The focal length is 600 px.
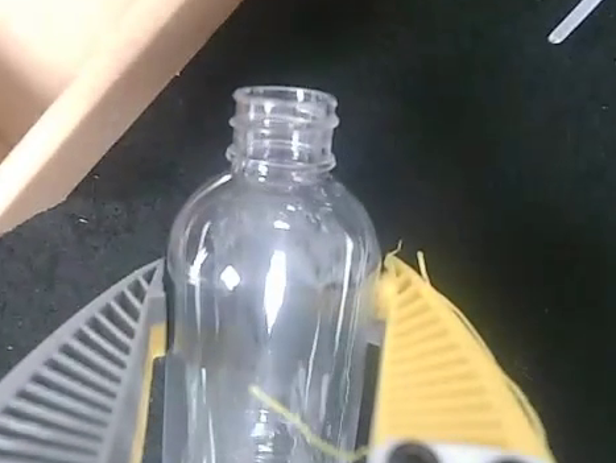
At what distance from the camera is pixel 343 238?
4.62 inches

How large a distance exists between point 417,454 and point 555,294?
111mm

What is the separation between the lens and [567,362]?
0.600ft

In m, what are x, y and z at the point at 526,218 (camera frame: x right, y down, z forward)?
(0.060, -0.004, 0.173)

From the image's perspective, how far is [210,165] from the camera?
0.17 meters

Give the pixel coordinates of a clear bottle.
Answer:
(269, 280)

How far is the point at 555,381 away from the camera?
18.4 cm

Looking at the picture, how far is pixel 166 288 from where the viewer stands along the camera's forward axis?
0.12 metres

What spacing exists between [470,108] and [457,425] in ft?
0.33

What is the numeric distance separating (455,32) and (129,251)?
11.1 centimetres

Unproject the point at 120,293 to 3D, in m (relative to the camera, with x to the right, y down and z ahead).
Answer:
(-0.036, 0.012, 0.113)

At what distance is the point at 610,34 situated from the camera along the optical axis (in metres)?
0.16

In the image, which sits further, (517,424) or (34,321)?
(34,321)

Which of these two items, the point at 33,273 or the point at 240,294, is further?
the point at 33,273

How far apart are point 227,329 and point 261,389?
0.01 metres

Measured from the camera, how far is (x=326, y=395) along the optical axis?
121mm

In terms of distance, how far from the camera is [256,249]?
11.3cm

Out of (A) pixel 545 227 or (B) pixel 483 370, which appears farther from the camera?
(A) pixel 545 227
